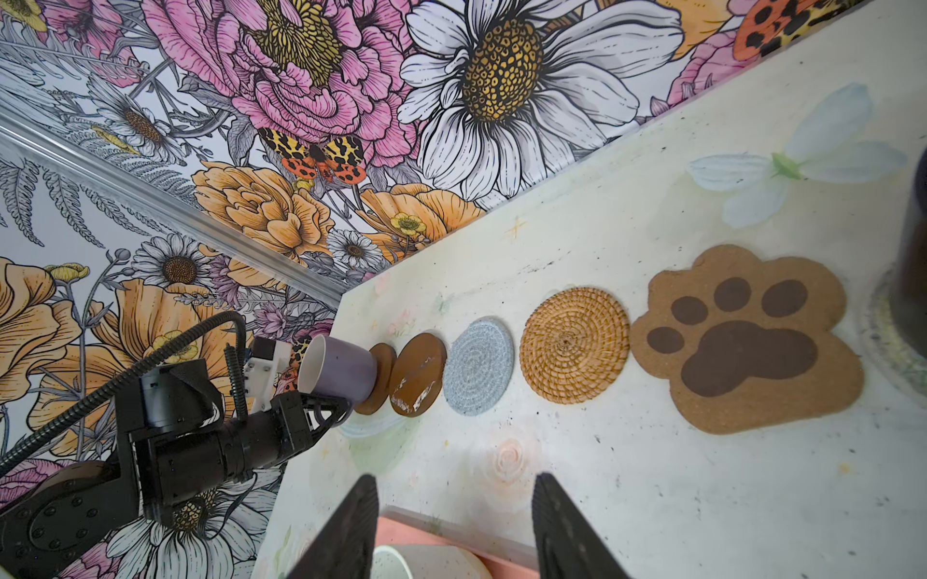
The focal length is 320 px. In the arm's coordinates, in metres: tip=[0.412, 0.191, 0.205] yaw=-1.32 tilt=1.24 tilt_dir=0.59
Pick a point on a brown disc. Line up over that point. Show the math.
Brown disc: pixel (416, 382)
Spot straight below the gripper: (665, 527)
Offset right in the image ≈ -0.241 m
Offset up in the image ≈ 0.166 m
Image right, in the arm's axes = (cos(yaw), sin(yaw)) = (cos(-1.32), sin(-1.32)) = (0.248, -0.969)
Image up, in the arm's axes = (-sin(yaw), cos(yaw)) = (0.969, 0.248)
Move = offset right × image right + offset up × image up = -0.241 × (0.248, -0.969) + 0.166 × (0.969, 0.248) = (0.101, 0.275) m
New position = tip + move = (0.412, 0.191) + (0.101, 0.275) = (0.513, 0.466) m
Length of the move = √(0.101² + 0.275²) = 0.293 m
Lined up already (within 0.02 m)? 0.293 ≥ 0.02, so no
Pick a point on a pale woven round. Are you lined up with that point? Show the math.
Pale woven round: pixel (574, 340)
Spot straight below the gripper: (665, 527)
Offset right in the image ≈ -0.025 m
Offset up in the image ≈ 0.137 m
Image right, in the arm's axes = (cos(yaw), sin(yaw)) = (cos(-1.32), sin(-1.32)) = (0.248, -0.969)
Image up, in the arm's axes = (-sin(yaw), cos(yaw)) = (0.969, 0.248)
Move = offset right × image right + offset up × image up = -0.025 × (0.248, -0.969) + 0.137 × (0.969, 0.248) = (0.127, 0.058) m
New position = tip + move = (0.412, 0.191) + (0.127, 0.058) = (0.539, 0.249) m
Length of the move = √(0.127² + 0.058²) = 0.140 m
Lined up (within 0.02 m)? 0.140 ≥ 0.02, so no
